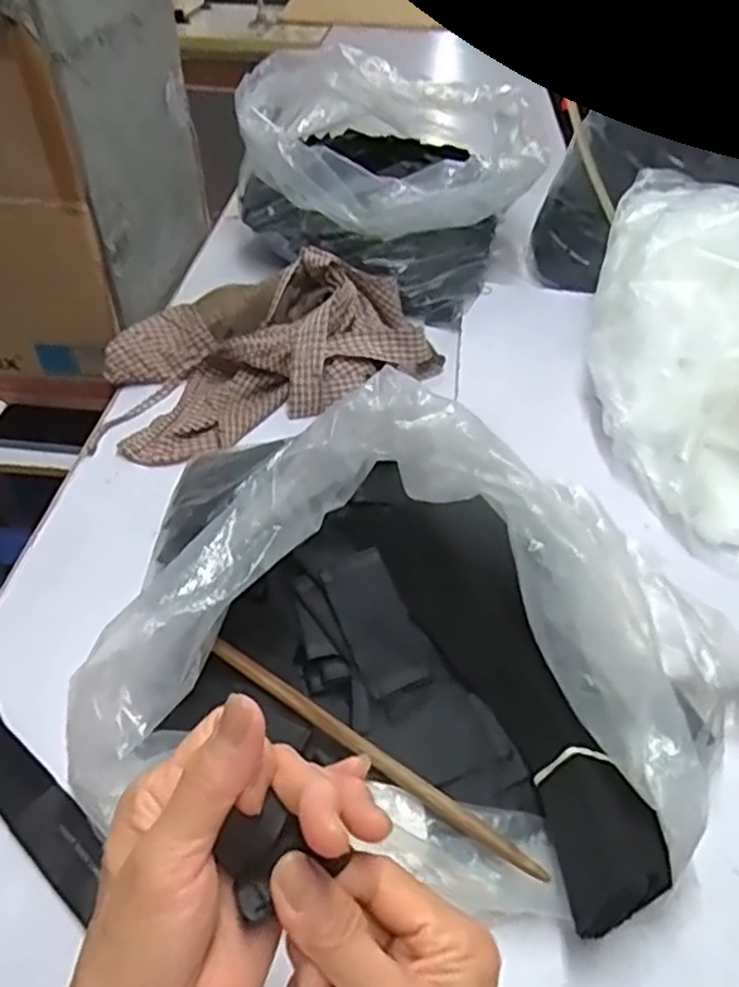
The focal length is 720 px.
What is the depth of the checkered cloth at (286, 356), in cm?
82.1
